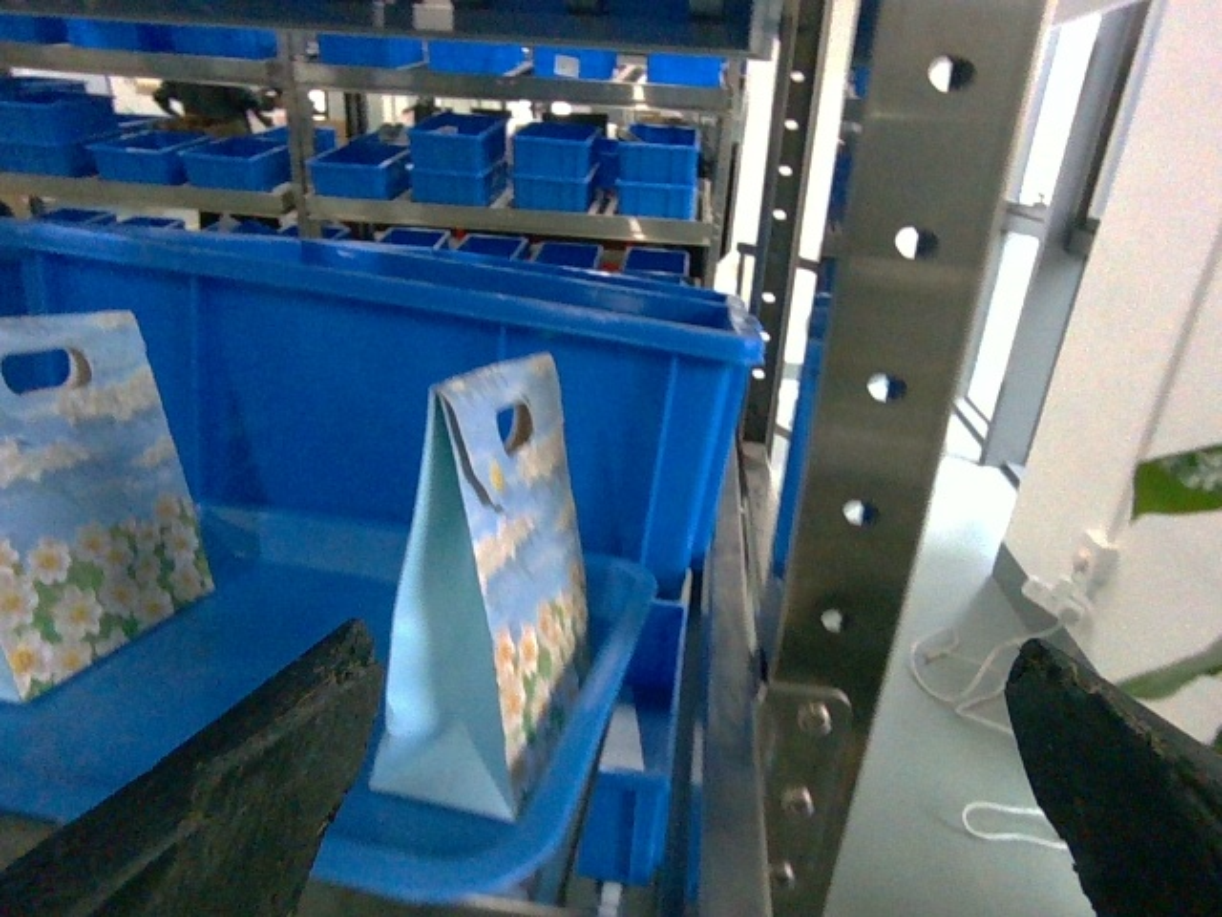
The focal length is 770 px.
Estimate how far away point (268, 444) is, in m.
0.47
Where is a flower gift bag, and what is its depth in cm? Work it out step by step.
Position in the image: (100, 530)
Edge pixels: (106, 314), (106, 654)
Size in pixels = 654 - 314 = 340 px
Physical size ≈ 16.2 cm
Distance = focal length × physical size / size in pixels = 770 × 16.2 / 340 = 36.7 cm
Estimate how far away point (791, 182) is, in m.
0.84
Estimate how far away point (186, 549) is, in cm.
40.3
